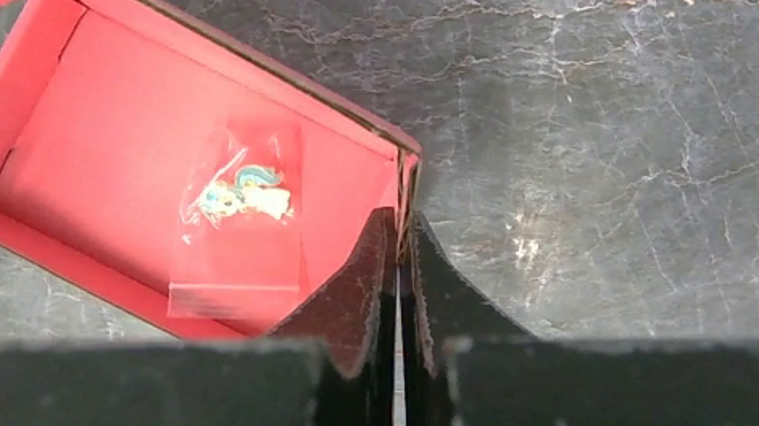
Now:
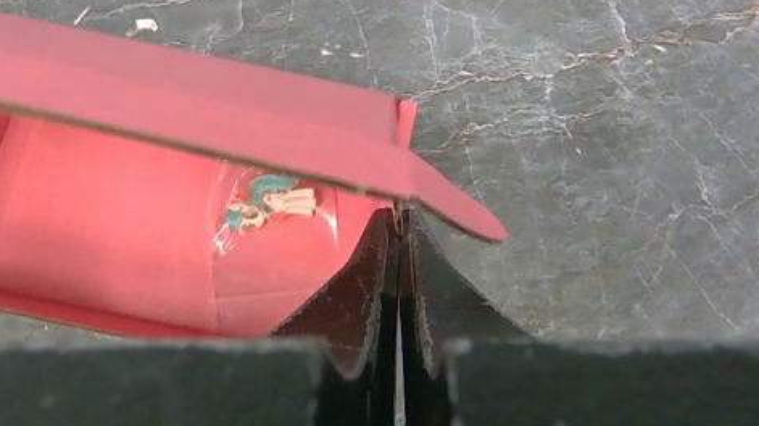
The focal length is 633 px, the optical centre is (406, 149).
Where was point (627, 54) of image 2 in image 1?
[650, 2]
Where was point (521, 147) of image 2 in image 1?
[513, 87]
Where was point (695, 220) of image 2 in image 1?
[667, 185]
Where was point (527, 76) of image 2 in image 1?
[536, 14]
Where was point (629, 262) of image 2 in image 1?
[590, 213]
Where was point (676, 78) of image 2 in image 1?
[694, 36]
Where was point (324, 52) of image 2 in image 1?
out of view
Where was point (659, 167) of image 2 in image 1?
[648, 128]
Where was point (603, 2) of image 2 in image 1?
out of view
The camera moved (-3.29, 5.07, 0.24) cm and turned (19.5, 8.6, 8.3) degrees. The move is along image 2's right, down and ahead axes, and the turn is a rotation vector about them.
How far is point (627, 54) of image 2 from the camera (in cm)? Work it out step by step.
In image 1: (650, 2)
Lens distortion: small
With the camera's turn undone = (650, 2) rotated by (-19.5, -8.6, -8.3) degrees = (534, 197)
Parallax in y = 197 - 54 = 143 px
Pixels from centre = 197 - 149 = 48 px
Depth = (focal length · move down - pixels from centre · move ahead) / parallax = (633 · 5.07 - 48 · 0.24) / 143 = (3209.31 - 11.52) / 143 = 3197.79 / 143 = 22.4 cm
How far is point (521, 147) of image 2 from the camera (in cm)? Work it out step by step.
In image 1: (513, 87)
Lens distortion: small
With the camera's turn undone = (513, 87) rotated by (-19.5, -8.6, -8.3) degrees = (423, 297)
Parallax in y = 297 - 147 = 150 px
Pixels from centre = 297 - 149 = 148 px
Depth = (focal length · move down - pixels from centre · move ahead) / parallax = (633 · 5.07 - 148 · 0.24) / 150 = (3209.31 - 35.52) / 150 = 3173.79 / 150 = 21.2 cm
